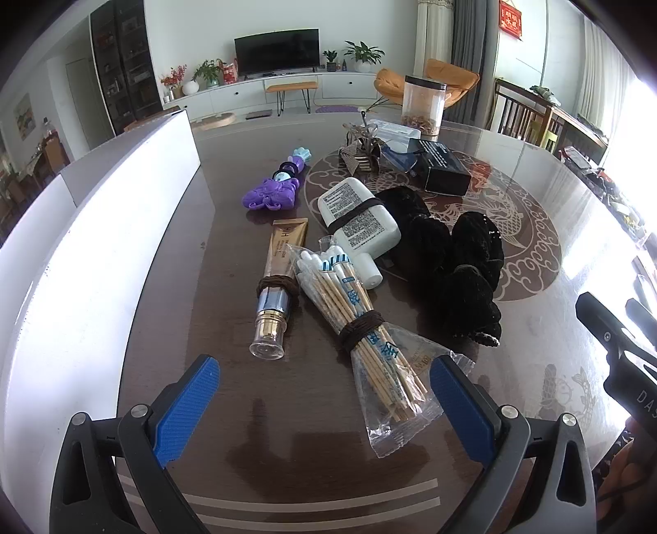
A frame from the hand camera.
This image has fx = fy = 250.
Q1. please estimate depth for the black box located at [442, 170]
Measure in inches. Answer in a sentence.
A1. From where the picture was taken, the black box located at [442, 170] is about 9.4 inches away.

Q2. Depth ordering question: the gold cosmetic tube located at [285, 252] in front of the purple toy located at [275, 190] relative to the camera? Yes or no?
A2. Yes.

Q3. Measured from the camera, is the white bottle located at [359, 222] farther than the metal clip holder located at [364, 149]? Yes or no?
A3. No.

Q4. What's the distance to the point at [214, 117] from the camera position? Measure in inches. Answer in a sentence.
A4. The point at [214, 117] appears at a camera distance of 82.2 inches.

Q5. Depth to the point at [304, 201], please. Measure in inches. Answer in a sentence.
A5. From where the picture was taken, the point at [304, 201] is about 10.2 inches away.

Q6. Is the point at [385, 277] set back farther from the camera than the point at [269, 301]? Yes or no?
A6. Yes.

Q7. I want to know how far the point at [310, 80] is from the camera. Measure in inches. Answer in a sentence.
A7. The depth at the point at [310, 80] is 77.0 inches.

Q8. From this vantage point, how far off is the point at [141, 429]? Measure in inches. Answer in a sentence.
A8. The point at [141, 429] appears at a camera distance of 2.1 inches.

